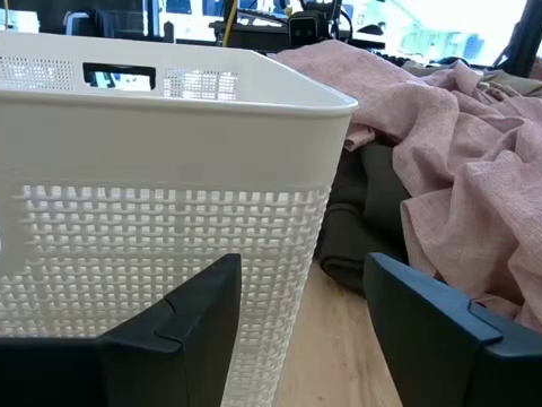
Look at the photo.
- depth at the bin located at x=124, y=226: 10.7 cm
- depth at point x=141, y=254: 11.3 cm
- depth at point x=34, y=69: 25.8 cm
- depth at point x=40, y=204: 9.9 cm
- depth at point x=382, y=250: 39.8 cm
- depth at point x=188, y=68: 27.2 cm
